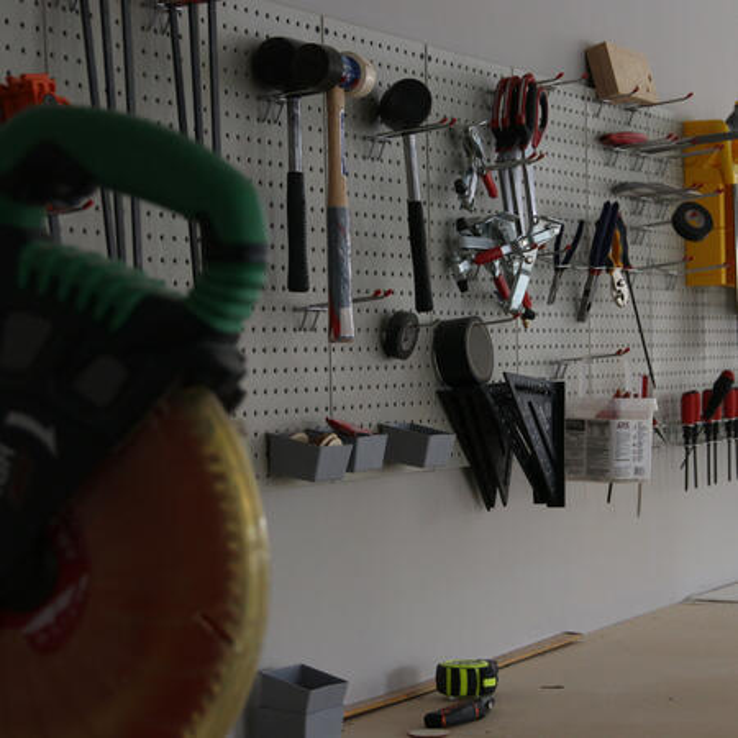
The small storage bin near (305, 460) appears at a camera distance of 208 cm.
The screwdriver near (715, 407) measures 3 cm across.
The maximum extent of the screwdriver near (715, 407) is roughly 19 cm.
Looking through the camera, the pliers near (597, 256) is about 264 cm away.
